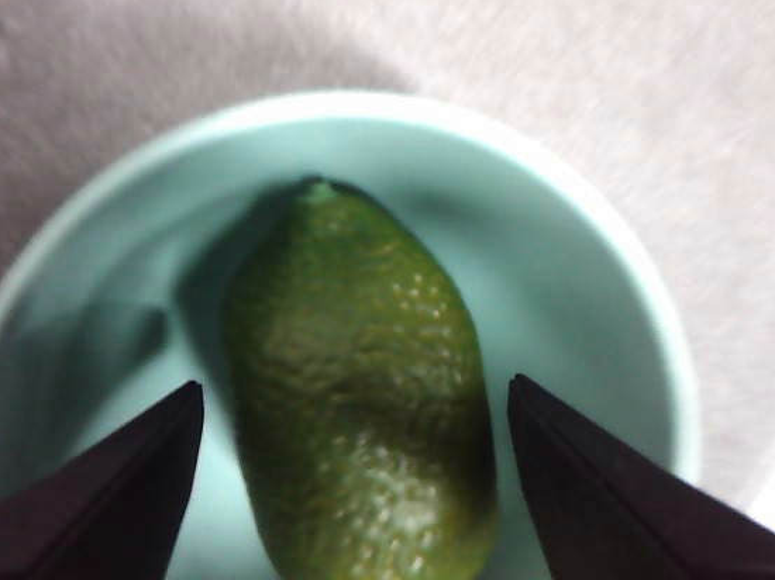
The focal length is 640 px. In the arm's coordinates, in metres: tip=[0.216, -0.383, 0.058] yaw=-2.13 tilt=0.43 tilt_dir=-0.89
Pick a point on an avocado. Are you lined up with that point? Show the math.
Avocado: pixel (364, 382)
Where the gripper would land: (363, 396)
Gap right in the image ≈ -0.002 m
Gap up in the image ≈ 0.006 m
Image right, in the arm's axes = (cos(yaw), sin(yaw)) = (cos(-2.13), sin(-2.13)) = (-0.531, -0.848)
Image up, in the arm's axes = (-sin(yaw), cos(yaw)) = (0.848, -0.531)
Move = gap right × image right + gap up × image up = -0.002 × (-0.531, -0.848) + 0.006 × (0.848, -0.531) = (0.006, -0.001) m
New position = tip + move = (0.216, -0.383) + (0.006, -0.001) = (0.222, -0.384) m
Distance to move = √(0.006² + (-0.001)²) = 0.006 m
Lined up (within 0.02 m)? 0.006 < 0.02, so yes
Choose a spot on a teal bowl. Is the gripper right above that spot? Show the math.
Teal bowl: pixel (68, 223)
Where the gripper would land: (363, 396)
Gap right in the image ≈ -0.048 m
Gap up in the image ≈ 0.032 m
Image right, in the arm's axes = (cos(yaw), sin(yaw)) = (cos(-2.13), sin(-2.13)) = (-0.531, -0.848)
Image up, in the arm's axes = (-sin(yaw), cos(yaw)) = (0.848, -0.531)
Move = gap right × image right + gap up × image up = -0.048 × (-0.531, -0.848) + 0.032 × (0.848, -0.531) = (0.053, 0.024) m
New position = tip + move = (0.216, -0.383) + (0.053, 0.024) = (0.269, -0.359) m
Distance to move = √(0.053² + 0.024²) = 0.058 m
Lined up (within 0.02 m)? 0.058 ≥ 0.02, so no
